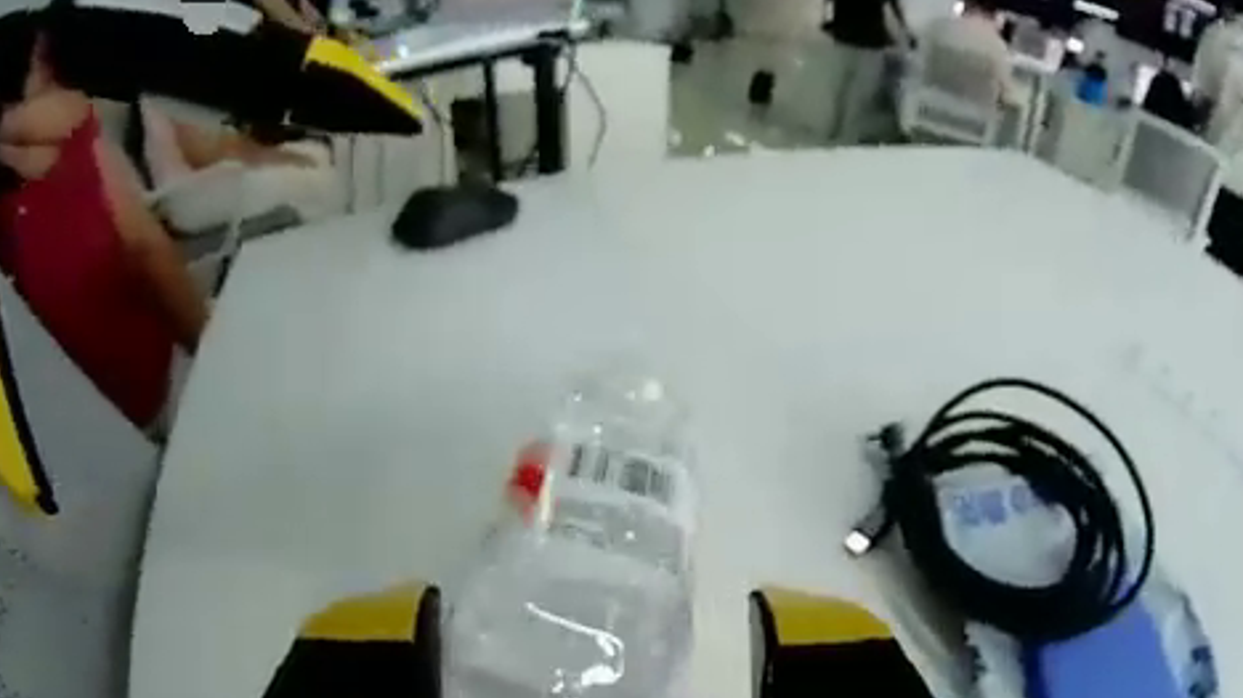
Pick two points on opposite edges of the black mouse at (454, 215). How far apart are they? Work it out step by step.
Physical span ≈ 9.5 cm
Edge pixels: (393, 221), (517, 210)
Apparent span = √((517 - 393)² + (221 - 210)²) = 124 px
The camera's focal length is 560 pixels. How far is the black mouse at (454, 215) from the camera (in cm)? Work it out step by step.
Depth = focal length × physical span / apparent span = 560 × 9.5 / 124 = 42.9 cm
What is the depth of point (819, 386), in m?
0.259
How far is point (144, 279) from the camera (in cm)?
56.6
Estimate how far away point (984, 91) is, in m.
2.076
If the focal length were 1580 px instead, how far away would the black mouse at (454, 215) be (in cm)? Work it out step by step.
Depth = focal length × physical span / apparent span = 1580 × 9.5 / 124 = 121.0 cm
